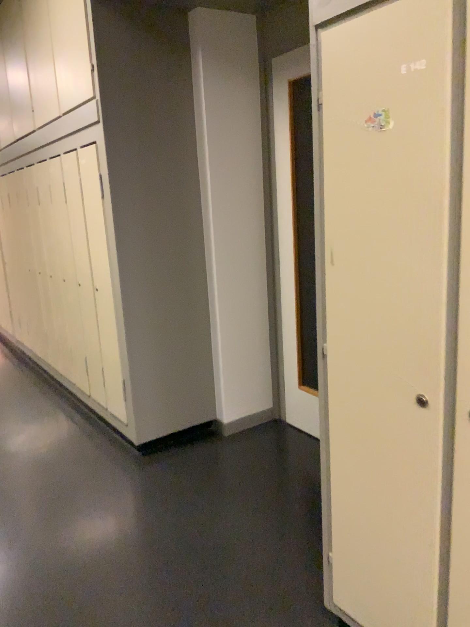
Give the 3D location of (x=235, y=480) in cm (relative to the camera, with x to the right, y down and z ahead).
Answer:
(1, 90, 271)

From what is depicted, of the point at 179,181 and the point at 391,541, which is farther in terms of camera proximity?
the point at 179,181

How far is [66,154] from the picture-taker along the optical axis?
324 cm

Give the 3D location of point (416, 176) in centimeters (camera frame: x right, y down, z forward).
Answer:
(41, -29, 118)

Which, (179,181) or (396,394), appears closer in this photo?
(396,394)

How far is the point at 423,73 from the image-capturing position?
1.13 meters

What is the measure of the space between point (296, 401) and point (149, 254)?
1245mm

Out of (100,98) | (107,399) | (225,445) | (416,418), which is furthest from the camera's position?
(107,399)

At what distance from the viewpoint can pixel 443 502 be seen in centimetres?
126

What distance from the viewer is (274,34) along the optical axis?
289 centimetres

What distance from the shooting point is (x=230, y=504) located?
2492mm

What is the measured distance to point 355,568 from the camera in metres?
1.57

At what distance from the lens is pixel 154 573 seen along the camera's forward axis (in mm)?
2057

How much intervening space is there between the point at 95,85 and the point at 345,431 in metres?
2.17

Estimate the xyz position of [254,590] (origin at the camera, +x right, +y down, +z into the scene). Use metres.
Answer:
(0.08, 1.05, 1.94)

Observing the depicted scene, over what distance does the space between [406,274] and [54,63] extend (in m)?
2.76

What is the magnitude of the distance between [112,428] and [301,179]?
1.96 meters

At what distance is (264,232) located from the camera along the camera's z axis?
317 cm

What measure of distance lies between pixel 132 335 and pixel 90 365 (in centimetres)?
73

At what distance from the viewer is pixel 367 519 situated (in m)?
1.49

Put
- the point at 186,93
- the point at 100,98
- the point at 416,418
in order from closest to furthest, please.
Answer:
1. the point at 416,418
2. the point at 100,98
3. the point at 186,93

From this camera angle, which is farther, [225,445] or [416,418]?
[225,445]

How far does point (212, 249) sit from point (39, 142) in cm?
153
